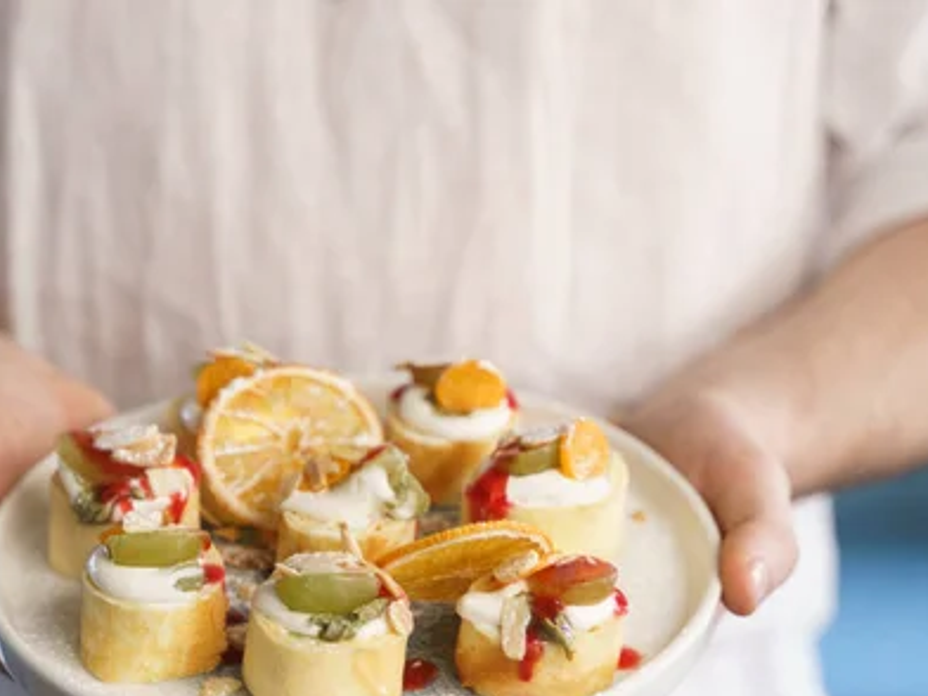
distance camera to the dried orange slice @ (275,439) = 93.3 cm
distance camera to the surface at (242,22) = 92.0 cm
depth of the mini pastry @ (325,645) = 80.3 cm
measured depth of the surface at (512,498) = 89.6 cm
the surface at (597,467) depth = 89.7 cm
